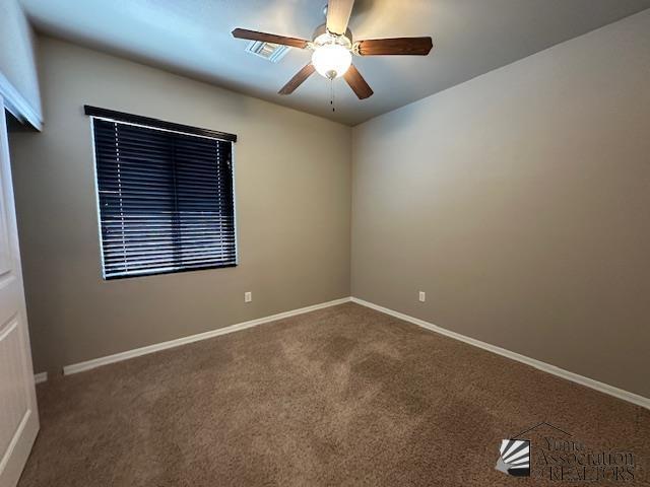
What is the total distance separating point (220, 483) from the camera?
122 centimetres

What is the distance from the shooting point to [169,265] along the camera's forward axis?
8.18 ft

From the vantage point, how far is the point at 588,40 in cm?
182

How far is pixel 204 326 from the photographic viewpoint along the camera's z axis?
271 centimetres

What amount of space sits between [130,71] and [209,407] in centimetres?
277

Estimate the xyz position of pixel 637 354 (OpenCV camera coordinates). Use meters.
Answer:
(2.12, 0.76, 1.75)

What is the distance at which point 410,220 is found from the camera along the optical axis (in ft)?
10.1

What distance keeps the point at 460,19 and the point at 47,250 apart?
342 centimetres

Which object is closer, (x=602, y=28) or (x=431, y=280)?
(x=602, y=28)

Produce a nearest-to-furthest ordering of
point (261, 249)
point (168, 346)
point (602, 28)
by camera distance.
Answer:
point (602, 28)
point (168, 346)
point (261, 249)

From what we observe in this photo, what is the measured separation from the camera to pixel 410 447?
142cm

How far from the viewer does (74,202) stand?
80.5 inches

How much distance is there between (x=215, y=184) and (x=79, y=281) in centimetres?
141

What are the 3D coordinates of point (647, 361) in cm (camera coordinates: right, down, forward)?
(215, 79, 172)

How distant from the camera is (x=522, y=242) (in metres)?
2.23

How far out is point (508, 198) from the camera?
7.52 feet

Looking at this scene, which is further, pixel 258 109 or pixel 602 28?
pixel 258 109

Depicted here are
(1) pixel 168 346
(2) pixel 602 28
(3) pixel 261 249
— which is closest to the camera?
(2) pixel 602 28

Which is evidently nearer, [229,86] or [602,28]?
[602,28]

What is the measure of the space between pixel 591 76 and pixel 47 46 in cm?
395

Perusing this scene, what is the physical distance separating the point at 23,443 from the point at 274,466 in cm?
129

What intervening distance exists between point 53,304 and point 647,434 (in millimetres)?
4075

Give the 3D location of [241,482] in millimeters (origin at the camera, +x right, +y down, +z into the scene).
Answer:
(-401, 1144, 1230)
